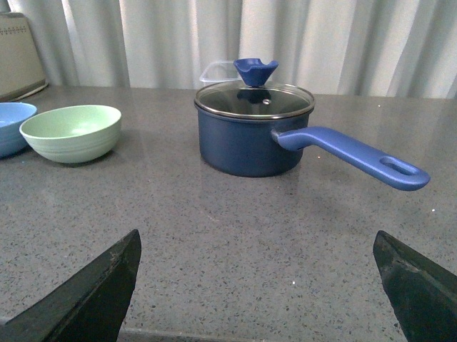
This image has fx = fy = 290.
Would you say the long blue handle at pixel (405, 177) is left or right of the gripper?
right
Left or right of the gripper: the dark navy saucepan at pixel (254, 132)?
right
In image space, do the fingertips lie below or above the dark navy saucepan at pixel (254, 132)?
below
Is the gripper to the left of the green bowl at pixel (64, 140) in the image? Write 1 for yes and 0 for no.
0
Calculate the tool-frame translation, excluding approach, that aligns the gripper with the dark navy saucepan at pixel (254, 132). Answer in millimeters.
right: 23 millimeters, then down: 61 millimeters
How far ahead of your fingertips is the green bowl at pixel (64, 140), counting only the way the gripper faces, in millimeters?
about 264 millimeters
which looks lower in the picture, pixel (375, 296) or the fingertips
pixel (375, 296)
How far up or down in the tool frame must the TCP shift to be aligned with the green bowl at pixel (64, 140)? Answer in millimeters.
down: 77 millimeters
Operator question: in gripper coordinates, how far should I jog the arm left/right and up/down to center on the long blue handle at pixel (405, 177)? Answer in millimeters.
right: 124 millimeters, then down: 38 millimeters
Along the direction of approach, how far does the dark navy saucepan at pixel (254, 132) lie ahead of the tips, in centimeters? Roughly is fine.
about 26 centimeters
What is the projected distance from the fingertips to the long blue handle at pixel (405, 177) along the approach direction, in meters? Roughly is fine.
about 0.11 meters
